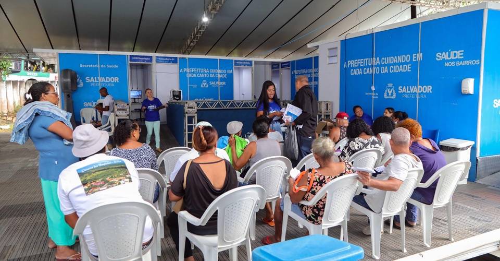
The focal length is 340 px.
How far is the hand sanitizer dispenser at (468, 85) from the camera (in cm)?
530.1
